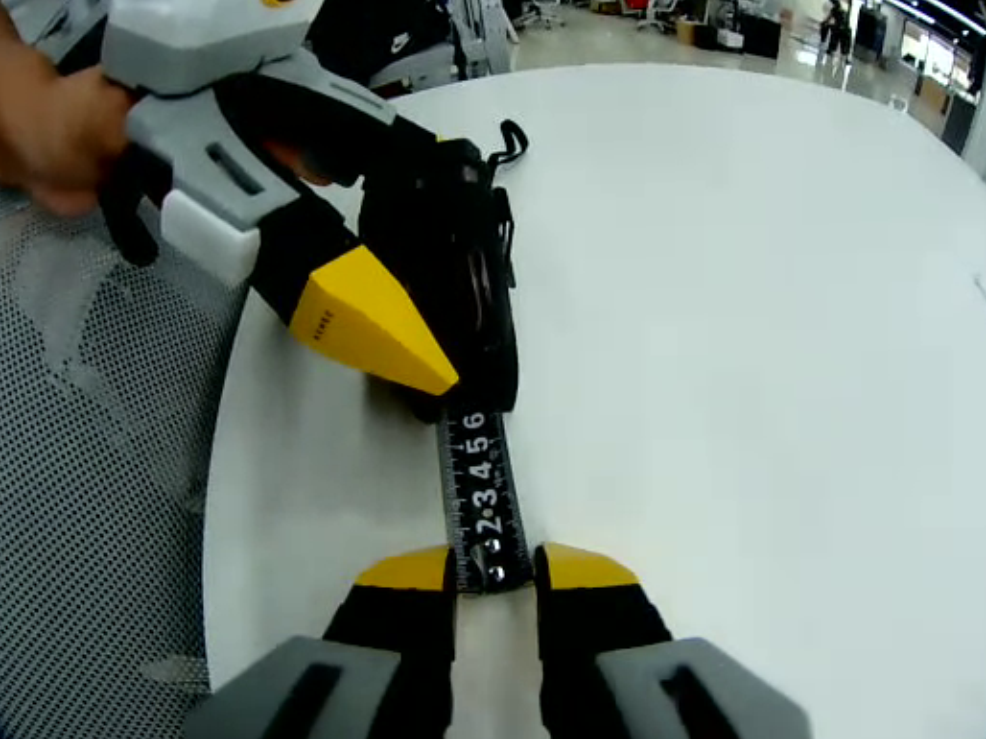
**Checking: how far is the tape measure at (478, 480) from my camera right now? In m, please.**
0.128

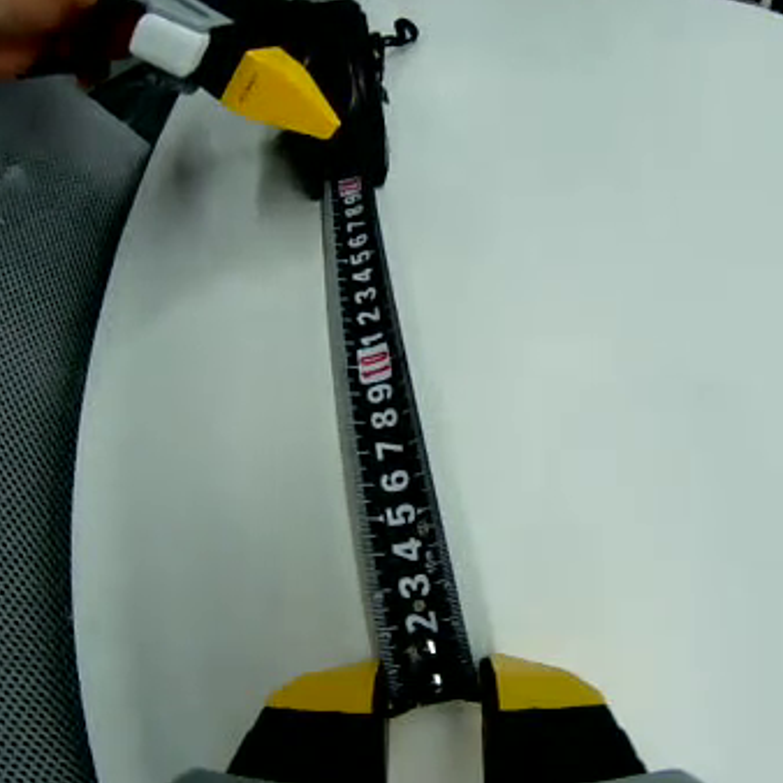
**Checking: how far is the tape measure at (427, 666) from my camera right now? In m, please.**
0.107

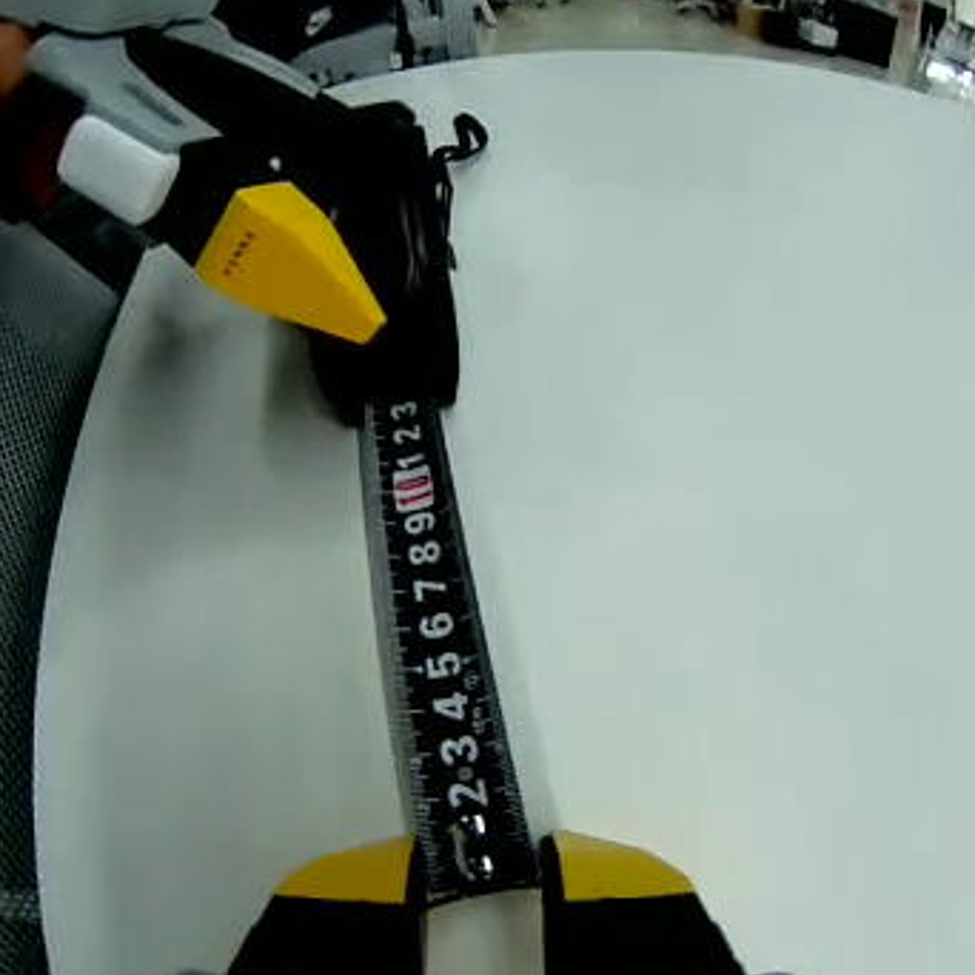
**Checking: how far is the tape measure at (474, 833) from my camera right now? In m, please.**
0.108

